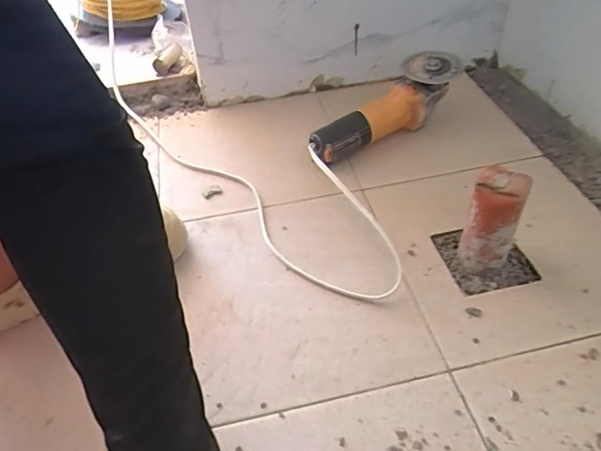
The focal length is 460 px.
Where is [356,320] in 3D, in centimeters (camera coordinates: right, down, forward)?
(6.5, 11.0, 53.3)

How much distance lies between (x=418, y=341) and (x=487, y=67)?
599 millimetres

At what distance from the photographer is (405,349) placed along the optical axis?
0.503 metres

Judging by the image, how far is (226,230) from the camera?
0.632m

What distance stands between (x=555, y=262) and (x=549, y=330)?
0.102 meters

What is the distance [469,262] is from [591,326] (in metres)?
0.143

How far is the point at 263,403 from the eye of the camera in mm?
469

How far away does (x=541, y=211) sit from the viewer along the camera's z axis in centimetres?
63.1

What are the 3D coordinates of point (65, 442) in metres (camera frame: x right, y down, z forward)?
(-0.231, 0.214, 0.455)

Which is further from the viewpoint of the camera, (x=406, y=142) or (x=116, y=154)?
(x=406, y=142)

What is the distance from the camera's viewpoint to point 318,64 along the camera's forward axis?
849mm

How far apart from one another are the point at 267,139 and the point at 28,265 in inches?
21.73

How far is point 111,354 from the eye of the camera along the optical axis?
0.290 m

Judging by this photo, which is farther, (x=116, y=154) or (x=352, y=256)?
(x=352, y=256)

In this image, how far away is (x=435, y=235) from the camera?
609 mm

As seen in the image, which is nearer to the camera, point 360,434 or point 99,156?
point 99,156

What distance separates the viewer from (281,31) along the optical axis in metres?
0.839

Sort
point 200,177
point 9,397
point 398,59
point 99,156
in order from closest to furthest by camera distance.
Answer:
point 99,156
point 9,397
point 200,177
point 398,59

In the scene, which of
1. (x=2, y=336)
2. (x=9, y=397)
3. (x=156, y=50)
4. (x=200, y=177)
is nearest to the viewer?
(x=9, y=397)

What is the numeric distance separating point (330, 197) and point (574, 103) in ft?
2.274

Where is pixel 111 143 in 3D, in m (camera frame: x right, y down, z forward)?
(-0.112, -0.049, 0.275)

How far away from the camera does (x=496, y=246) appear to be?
1.752 feet

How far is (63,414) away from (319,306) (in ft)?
0.965
